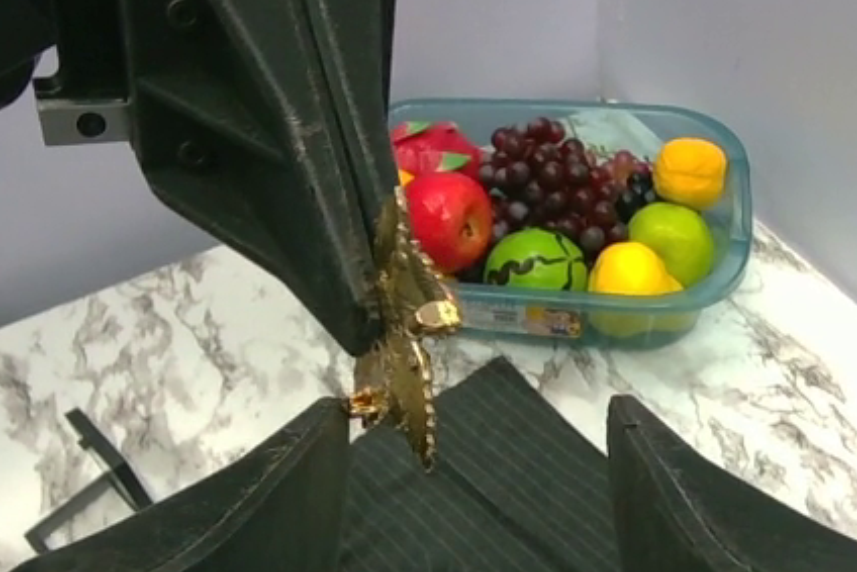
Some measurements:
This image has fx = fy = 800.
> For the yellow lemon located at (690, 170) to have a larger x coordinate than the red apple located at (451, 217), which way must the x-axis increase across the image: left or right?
Right
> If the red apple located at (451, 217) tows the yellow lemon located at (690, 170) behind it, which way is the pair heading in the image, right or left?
Left
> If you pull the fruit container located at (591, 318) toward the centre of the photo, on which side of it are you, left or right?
Left
